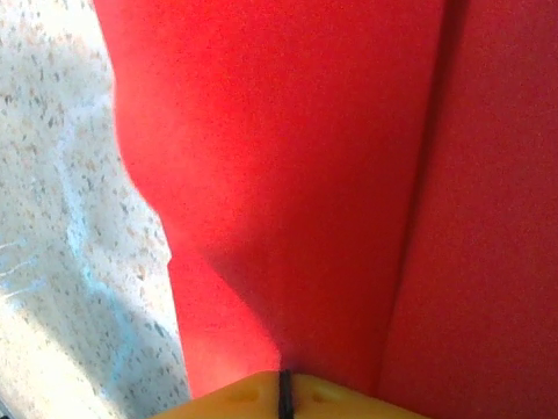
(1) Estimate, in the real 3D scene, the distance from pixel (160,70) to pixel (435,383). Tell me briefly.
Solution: Around 72 mm.
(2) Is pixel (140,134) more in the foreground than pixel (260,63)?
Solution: no
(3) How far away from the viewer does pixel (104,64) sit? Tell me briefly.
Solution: It's roughly 101 mm from the lens.
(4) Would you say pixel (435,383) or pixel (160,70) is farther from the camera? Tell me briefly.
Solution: Pixel (160,70), I'd say.
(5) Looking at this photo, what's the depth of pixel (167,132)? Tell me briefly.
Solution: Roughly 93 mm from the viewpoint.
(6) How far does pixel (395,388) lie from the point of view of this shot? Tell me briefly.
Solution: I'd estimate 71 mm.
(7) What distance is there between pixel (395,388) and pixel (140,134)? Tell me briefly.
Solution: It's about 72 mm.
